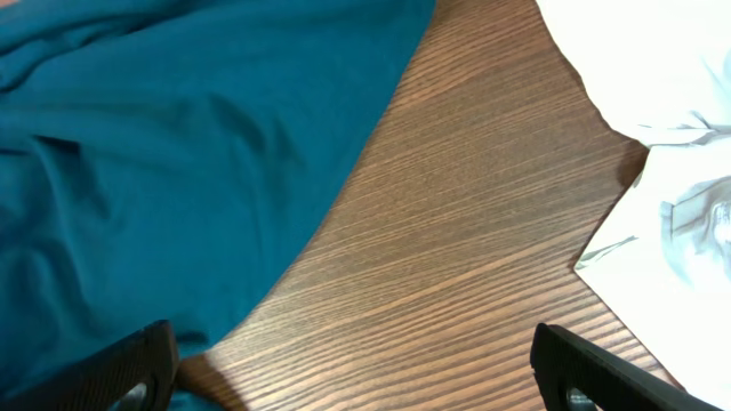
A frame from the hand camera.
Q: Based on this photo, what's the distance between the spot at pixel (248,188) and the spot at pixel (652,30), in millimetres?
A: 285mm.
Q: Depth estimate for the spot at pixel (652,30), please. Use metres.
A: 0.231m.
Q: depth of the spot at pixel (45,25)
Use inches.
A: 10.8in.
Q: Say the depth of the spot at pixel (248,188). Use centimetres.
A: 26.8cm.
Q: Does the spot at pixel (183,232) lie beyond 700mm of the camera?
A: No.
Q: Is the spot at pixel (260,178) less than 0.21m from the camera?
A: No.
